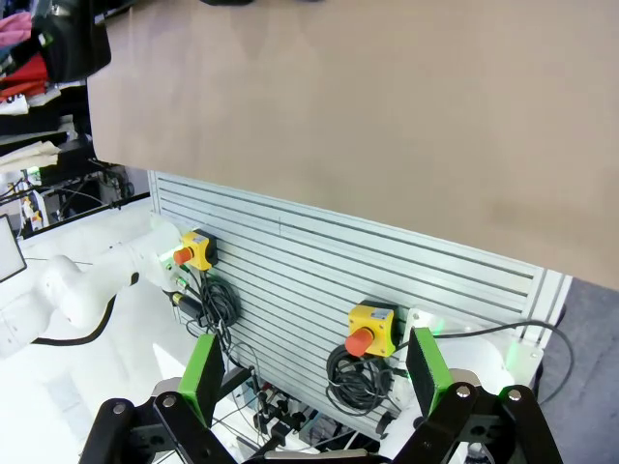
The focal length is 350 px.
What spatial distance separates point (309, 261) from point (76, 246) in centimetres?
93.0

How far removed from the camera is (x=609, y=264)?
0.26 meters

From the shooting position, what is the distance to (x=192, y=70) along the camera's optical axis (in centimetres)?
50.9

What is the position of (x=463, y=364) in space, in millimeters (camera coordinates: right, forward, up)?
(237, 480, -194)

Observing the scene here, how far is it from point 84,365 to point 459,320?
1.56m

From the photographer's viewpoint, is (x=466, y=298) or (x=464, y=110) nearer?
(x=464, y=110)

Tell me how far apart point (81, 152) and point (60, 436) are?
246.1 centimetres

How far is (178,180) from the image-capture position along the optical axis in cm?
88.2

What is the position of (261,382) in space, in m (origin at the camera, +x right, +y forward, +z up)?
(-0.143, 0.981, -0.429)

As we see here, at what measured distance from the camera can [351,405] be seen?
706 mm

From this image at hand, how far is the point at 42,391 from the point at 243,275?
1156mm

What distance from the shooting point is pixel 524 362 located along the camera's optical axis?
46.4 cm

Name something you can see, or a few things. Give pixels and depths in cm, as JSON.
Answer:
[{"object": "slatted panel", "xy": [320, 265], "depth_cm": 67.6}, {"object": "table", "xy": [338, 98], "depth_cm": 38.1}]

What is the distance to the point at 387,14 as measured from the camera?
1.014 ft

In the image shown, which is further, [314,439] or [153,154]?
[314,439]

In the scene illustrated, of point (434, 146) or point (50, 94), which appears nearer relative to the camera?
point (434, 146)

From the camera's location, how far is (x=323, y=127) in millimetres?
407

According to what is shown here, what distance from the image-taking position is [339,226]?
0.62 meters
